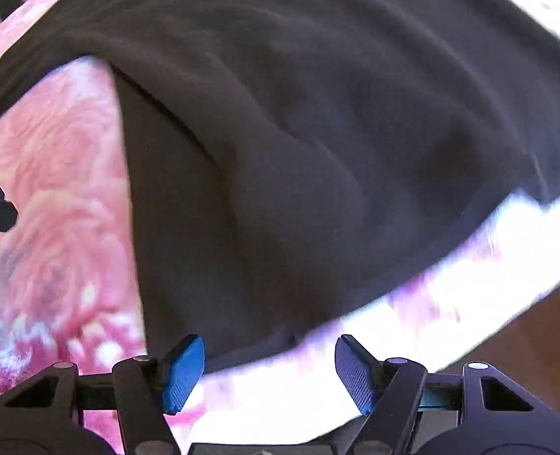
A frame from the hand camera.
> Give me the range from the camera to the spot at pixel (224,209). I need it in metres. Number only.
0.202
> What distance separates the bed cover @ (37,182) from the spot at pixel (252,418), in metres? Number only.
0.245
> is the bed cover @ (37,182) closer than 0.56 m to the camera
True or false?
True.
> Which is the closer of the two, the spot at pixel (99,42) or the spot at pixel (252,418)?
spot at pixel (252,418)
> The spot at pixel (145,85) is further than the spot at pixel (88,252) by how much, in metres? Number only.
0.050
